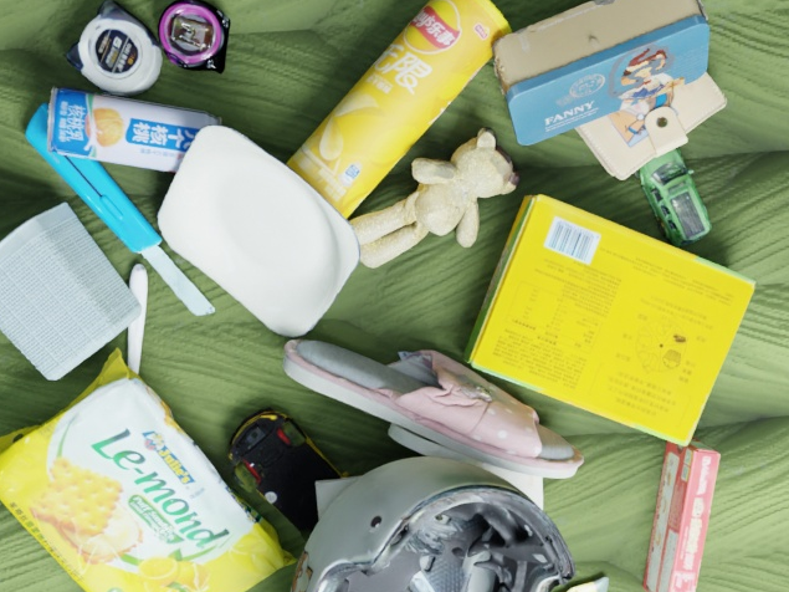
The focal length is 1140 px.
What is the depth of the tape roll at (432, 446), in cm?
99.7
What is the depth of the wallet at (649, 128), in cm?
97.5
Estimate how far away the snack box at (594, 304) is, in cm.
99.5
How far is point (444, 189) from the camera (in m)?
0.940
